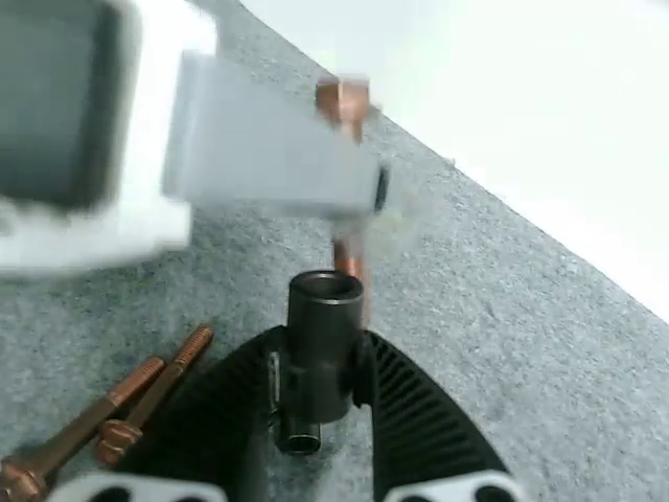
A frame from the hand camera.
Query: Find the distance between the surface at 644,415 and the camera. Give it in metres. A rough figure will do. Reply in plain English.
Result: From the lens, the surface at 644,415 is about 0.31 m away.
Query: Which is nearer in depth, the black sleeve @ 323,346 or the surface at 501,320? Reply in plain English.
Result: Between the black sleeve @ 323,346 and the surface at 501,320, the one closer to the camera is the black sleeve @ 323,346.
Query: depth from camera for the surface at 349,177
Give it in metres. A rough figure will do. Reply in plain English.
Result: The surface at 349,177 is at a depth of 0.11 m.
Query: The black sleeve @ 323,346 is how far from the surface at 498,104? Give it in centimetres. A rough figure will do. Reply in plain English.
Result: A straight line from the surface at 498,104 to the black sleeve @ 323,346 would be 41 cm long.
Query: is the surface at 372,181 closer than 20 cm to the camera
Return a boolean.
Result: true
